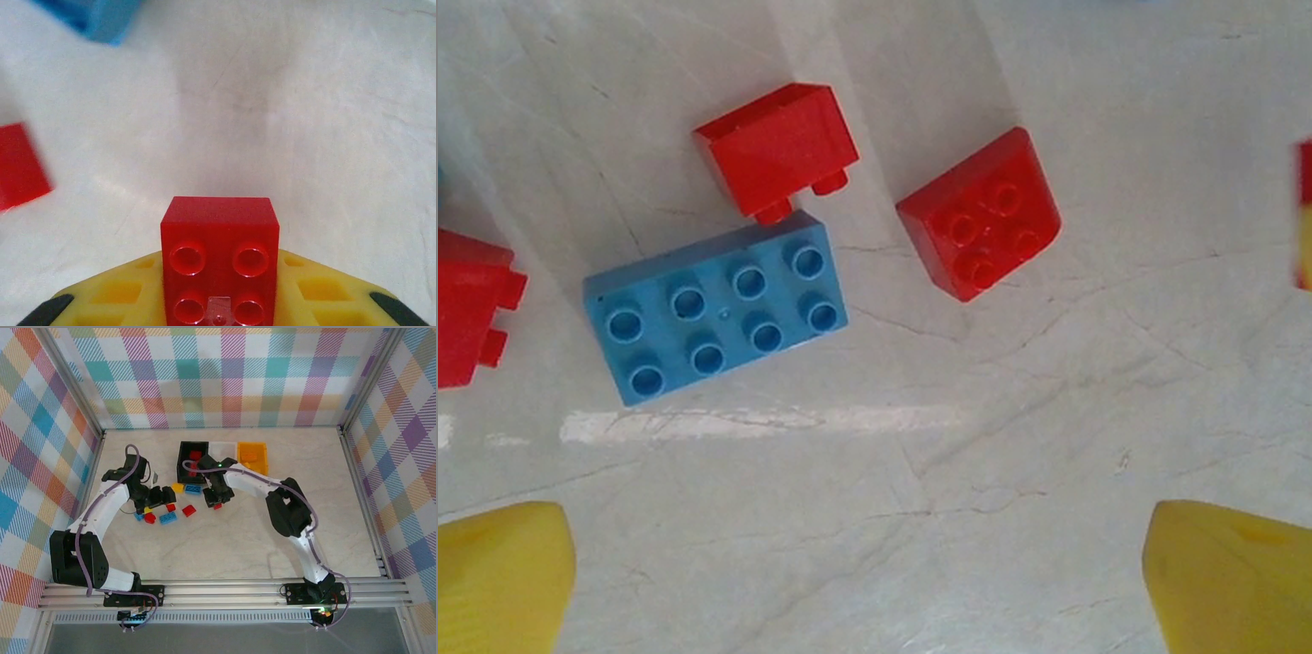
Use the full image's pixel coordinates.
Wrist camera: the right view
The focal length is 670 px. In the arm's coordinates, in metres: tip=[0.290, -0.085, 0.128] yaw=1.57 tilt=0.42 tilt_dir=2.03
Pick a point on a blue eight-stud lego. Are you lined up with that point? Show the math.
Blue eight-stud lego: pixel (717, 306)
Going straight down, the gripper lands at: (724, 333)
Offset right in the image ≈ -0.001 m
Offset up in the image ≈ 0.008 m
Image right, in the arm's axes = (cos(yaw), sin(yaw)) = (cos(1.57), sin(1.57)) = (0.001, 1.000)
Image up, in the arm's axes = (-sin(yaw), cos(yaw)) = (-1.000, 0.001)
Move = offset right × image right + offset up × image up = -0.001 × (0.001, 1.000) + 0.008 × (-1.000, 0.001) = (-0.008, -0.001) m
Target = tip + move = (0.290, -0.085) + (-0.008, -0.001) = (0.282, -0.086) m
Length of the move = √((-0.008)² + (-0.001)²) = 0.008 m
Lined up (within 0.02 m)? 0.008 < 0.02, so yes
